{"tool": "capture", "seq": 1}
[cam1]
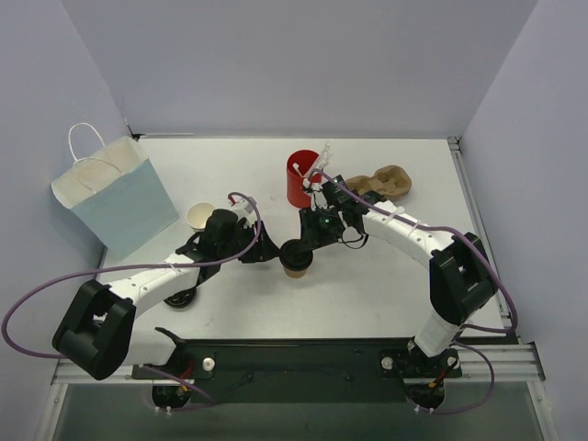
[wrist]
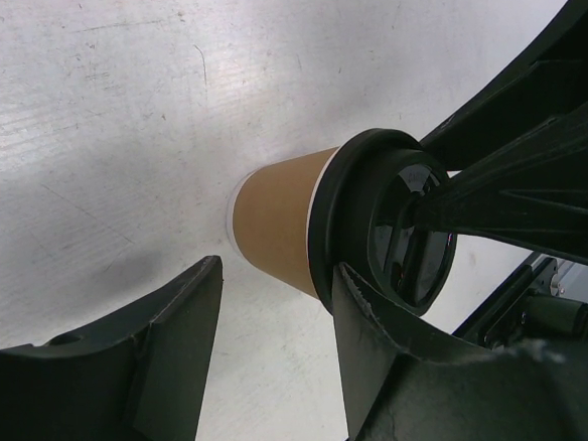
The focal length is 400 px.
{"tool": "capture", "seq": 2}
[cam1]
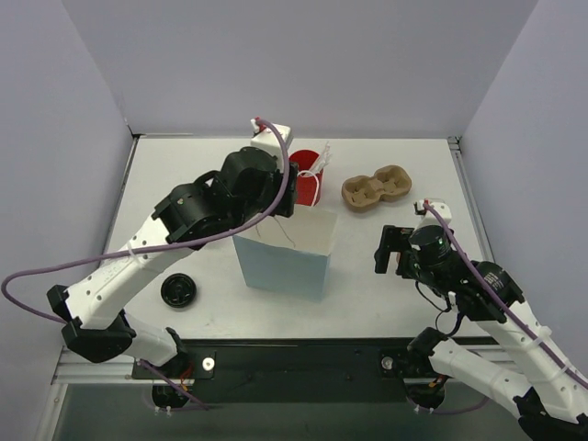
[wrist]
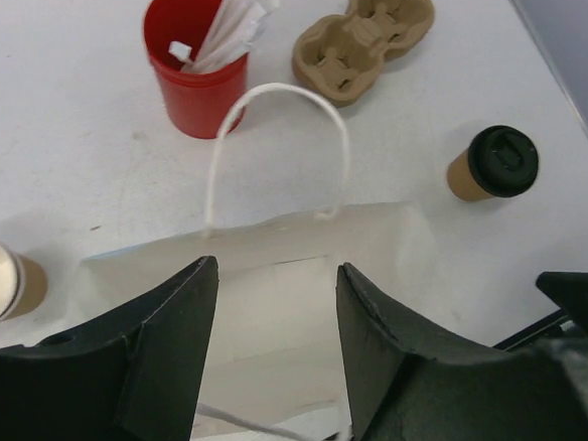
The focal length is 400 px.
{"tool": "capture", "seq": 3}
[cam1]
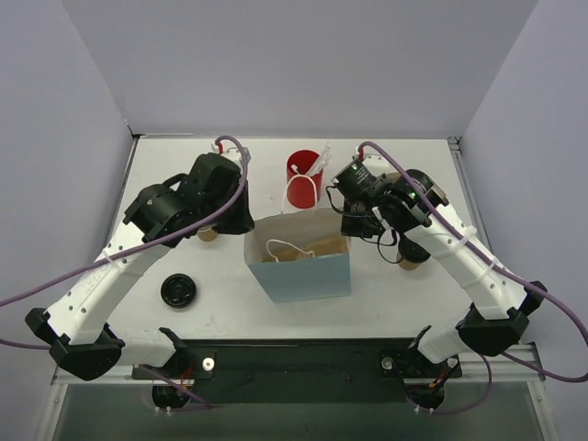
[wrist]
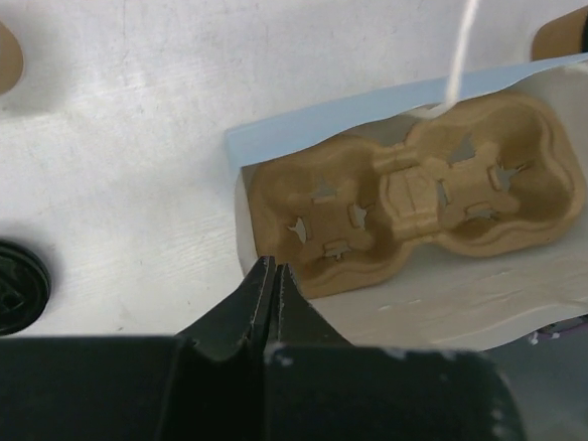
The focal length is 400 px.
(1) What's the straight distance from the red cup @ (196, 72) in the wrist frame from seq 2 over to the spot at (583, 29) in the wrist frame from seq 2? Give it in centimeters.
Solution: I get 60.9 cm.
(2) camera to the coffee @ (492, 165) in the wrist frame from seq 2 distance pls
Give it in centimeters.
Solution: Somewhere near 45.8 cm.
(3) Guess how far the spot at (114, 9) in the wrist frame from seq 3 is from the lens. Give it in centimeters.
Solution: 34.8 cm.
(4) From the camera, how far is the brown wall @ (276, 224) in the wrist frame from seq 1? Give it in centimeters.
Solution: I'd estimate 17.9 cm.
